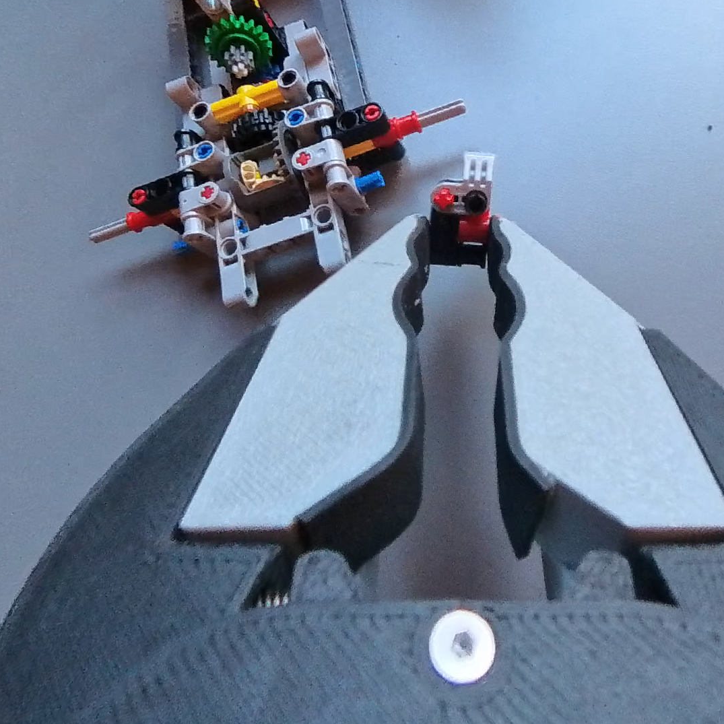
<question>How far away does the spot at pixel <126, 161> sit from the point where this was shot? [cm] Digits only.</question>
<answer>22.4</answer>
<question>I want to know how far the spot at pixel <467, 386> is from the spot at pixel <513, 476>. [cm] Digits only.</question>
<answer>8.5</answer>
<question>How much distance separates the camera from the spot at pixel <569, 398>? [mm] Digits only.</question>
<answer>79</answer>
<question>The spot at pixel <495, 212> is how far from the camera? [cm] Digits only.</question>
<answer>16.6</answer>
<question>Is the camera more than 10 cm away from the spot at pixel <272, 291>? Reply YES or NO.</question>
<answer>YES.</answer>
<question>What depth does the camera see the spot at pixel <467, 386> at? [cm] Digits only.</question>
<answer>16.0</answer>
